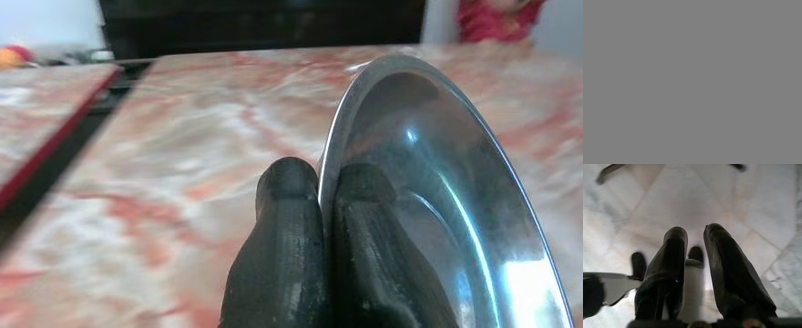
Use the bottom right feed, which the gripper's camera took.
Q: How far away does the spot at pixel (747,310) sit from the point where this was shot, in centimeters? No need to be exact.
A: 8
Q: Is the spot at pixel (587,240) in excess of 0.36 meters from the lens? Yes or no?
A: Yes
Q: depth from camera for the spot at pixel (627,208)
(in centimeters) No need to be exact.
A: 62
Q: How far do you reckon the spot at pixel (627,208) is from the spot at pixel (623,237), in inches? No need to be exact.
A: 5
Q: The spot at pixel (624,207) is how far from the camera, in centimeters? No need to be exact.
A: 62
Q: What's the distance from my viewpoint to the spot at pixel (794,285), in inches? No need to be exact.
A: 24
